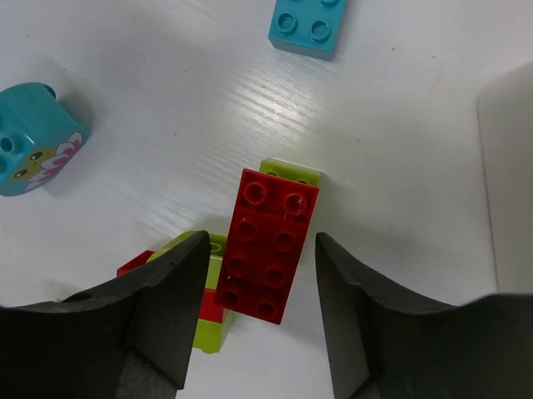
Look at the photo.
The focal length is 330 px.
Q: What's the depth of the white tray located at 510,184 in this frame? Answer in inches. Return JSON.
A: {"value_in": 5.8}
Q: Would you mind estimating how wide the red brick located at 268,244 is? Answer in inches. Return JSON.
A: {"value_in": 1.2}
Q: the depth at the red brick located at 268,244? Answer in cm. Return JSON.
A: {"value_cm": 13.5}
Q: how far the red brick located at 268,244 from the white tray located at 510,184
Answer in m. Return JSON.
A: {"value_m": 0.114}
